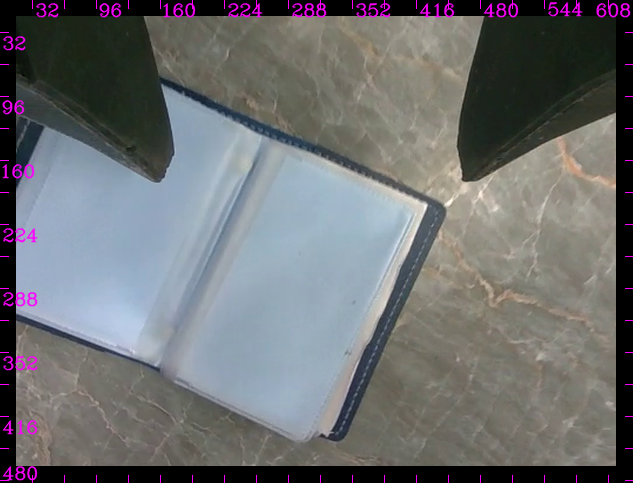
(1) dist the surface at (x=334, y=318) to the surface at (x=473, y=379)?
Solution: 7.7 centimeters.
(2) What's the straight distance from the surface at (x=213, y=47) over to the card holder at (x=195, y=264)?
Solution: 8.2 centimeters.
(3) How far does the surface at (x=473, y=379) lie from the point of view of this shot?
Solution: 22.1 centimeters.
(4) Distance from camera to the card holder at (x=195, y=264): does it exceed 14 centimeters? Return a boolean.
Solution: True
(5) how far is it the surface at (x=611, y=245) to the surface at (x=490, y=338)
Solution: 6.9 centimeters.
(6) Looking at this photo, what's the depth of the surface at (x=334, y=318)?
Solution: 18.5 centimeters.
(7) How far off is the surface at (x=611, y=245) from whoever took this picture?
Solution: 22.5 centimeters.
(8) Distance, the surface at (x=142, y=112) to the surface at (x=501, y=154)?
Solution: 8.6 centimeters.
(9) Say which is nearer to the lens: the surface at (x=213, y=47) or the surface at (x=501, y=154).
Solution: The surface at (x=501, y=154).
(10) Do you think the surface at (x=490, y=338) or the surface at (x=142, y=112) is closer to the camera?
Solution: The surface at (x=142, y=112).
